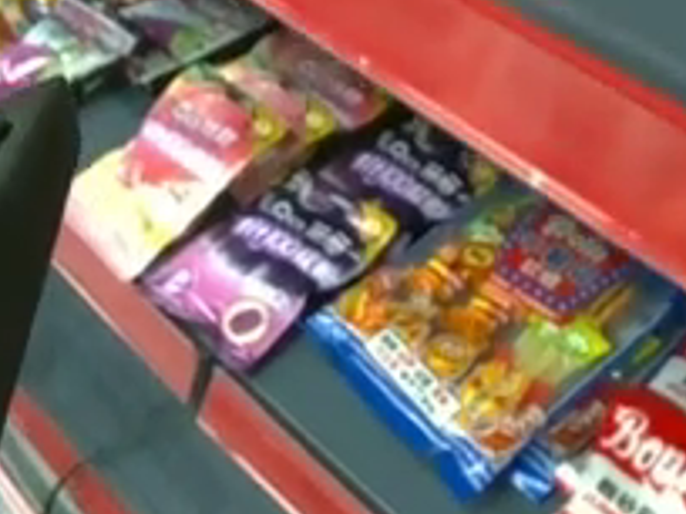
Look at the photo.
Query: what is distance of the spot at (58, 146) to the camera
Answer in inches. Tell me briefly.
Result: Estimated at 4.8 inches.
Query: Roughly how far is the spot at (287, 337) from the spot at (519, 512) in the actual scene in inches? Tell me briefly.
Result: It comes to 7.4 inches.
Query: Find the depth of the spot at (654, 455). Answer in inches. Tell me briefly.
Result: That's 24.2 inches.
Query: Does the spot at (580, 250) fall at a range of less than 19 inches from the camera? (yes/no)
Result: no
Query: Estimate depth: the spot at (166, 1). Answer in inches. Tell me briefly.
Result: That's 39.3 inches.
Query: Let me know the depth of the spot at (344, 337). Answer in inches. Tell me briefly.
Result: I'd say 27.6 inches.
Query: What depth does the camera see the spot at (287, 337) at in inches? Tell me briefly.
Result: Around 29.0 inches.
